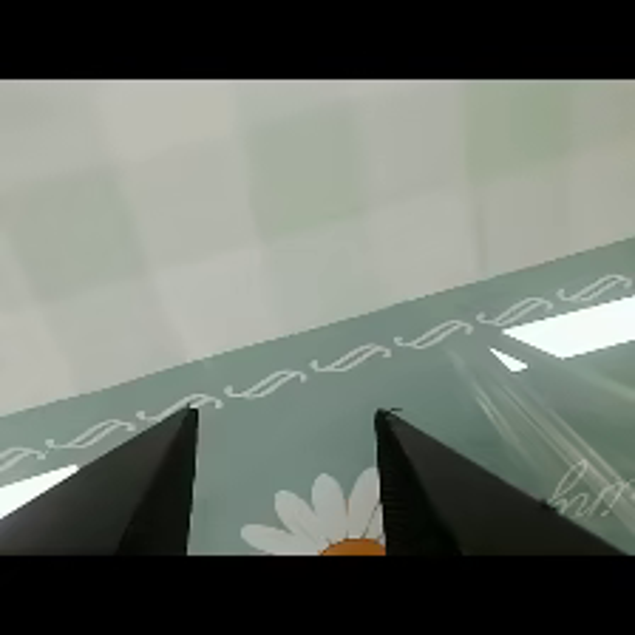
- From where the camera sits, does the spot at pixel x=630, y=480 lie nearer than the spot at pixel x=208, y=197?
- no
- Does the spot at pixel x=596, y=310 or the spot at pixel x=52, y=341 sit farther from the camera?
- the spot at pixel x=596, y=310
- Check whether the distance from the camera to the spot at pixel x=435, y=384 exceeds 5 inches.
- yes
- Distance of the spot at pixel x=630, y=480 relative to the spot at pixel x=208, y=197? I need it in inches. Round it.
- 10 inches
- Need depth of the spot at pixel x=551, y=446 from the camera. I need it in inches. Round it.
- 12 inches
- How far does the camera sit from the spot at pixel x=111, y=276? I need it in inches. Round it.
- 9 inches
